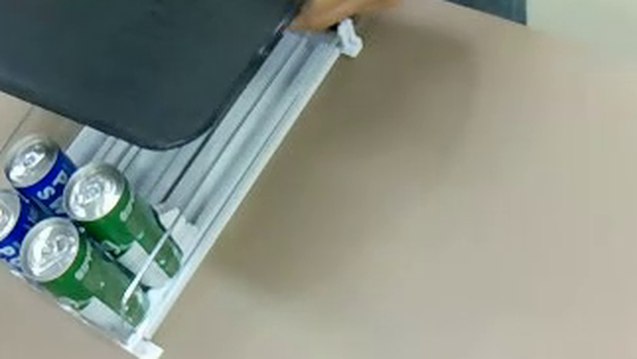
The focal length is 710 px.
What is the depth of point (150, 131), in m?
0.446
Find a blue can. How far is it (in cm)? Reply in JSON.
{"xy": [38, 168], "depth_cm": 55.4}
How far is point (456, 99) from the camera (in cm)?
65.6
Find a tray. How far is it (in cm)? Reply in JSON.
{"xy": [127, 10], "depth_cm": 52.1}
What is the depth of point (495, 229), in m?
0.586
